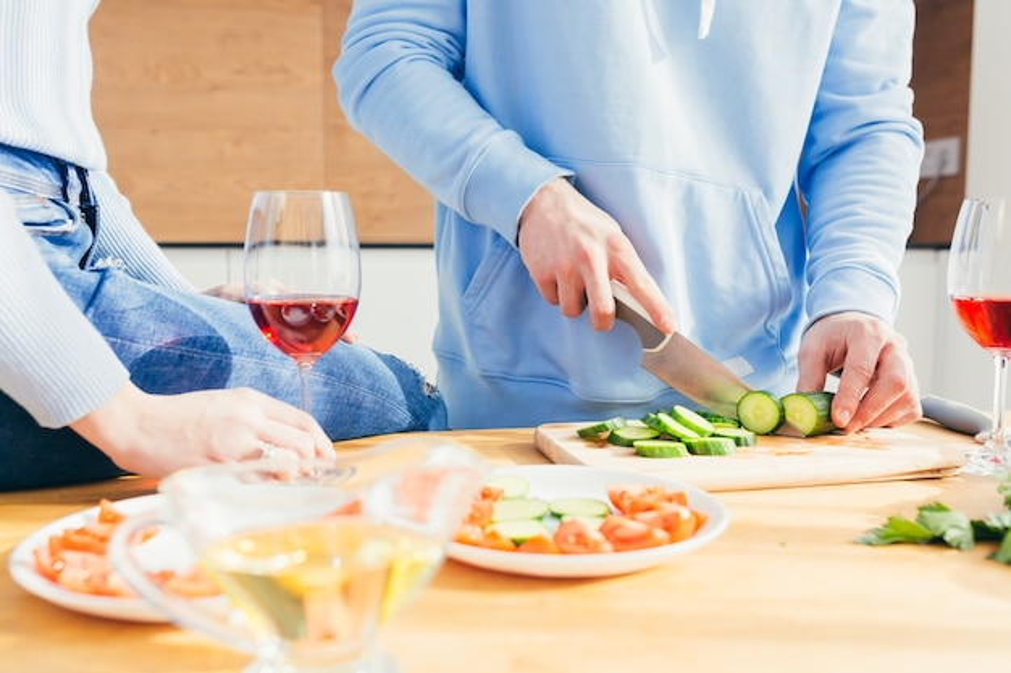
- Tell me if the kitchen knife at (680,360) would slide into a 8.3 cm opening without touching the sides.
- Yes
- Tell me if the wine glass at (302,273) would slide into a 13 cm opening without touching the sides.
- Yes
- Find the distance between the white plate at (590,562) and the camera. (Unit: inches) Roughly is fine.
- 44 in
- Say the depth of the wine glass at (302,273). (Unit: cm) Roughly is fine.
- 136 cm
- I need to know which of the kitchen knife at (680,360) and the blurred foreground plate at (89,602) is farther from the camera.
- The kitchen knife
